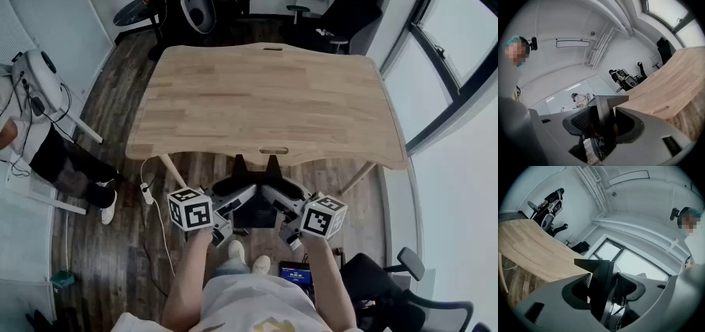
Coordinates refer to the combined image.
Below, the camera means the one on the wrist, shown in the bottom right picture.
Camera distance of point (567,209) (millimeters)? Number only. 1430
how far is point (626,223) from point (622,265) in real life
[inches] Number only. 47.4
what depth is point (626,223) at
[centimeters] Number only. 107.8
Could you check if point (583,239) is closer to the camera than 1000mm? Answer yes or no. No.
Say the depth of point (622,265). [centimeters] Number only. 140.5
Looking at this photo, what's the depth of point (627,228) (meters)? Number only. 1.175
